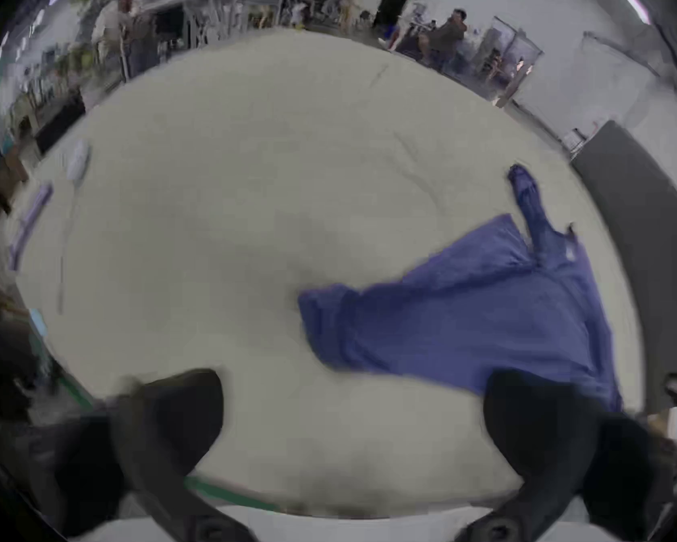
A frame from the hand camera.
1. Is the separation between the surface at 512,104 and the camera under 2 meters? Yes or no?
no
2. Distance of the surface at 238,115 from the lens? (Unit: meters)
0.301 meters
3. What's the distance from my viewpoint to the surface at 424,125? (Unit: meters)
0.404 meters
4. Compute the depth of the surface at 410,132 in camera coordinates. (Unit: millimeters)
373 millimeters
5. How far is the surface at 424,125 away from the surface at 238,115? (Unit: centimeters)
37.3 centimeters
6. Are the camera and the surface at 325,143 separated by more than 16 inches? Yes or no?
no
